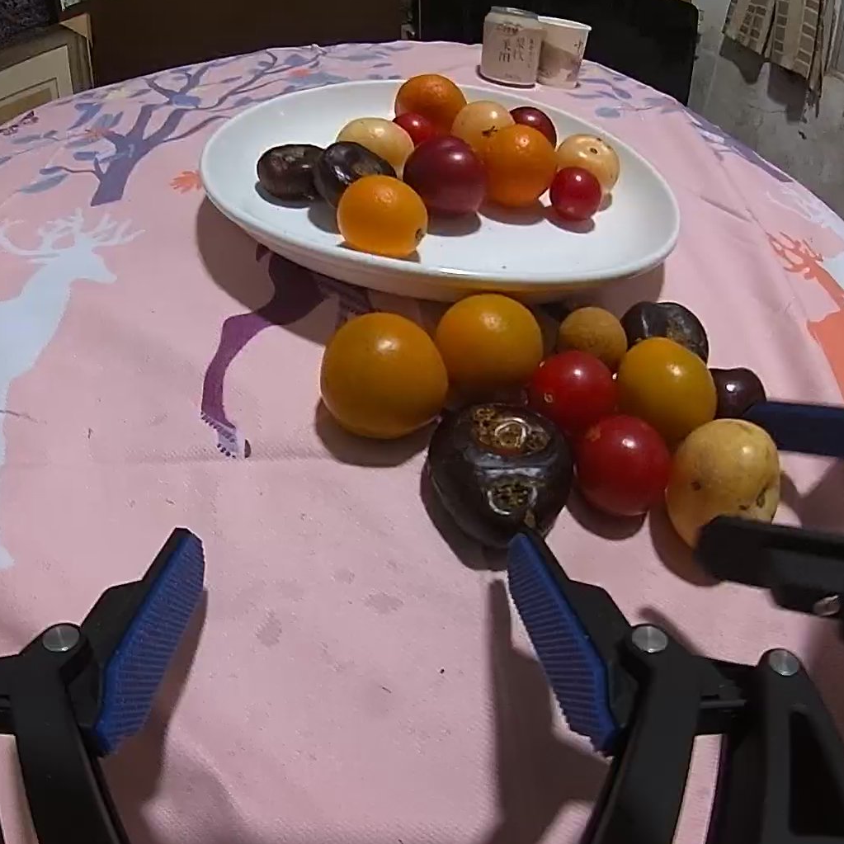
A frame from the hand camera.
Switching this landscape shot to portrait by rotating it 90 degrees to the right, is the orange at pixel (382, 369) below or above the yellow fruit at pixel (725, 465)? -> above
If things can only be pushed rightward in the camera's view, which of the orange at pixel (382, 369) or the yellow fruit at pixel (725, 465) should be pushed to widen the gap between them? -> the yellow fruit
Measuring sideways from the red tomato at pixel (620, 458), which edge of the frame, left or right, could a ruler reach in the shortest distance? -> right
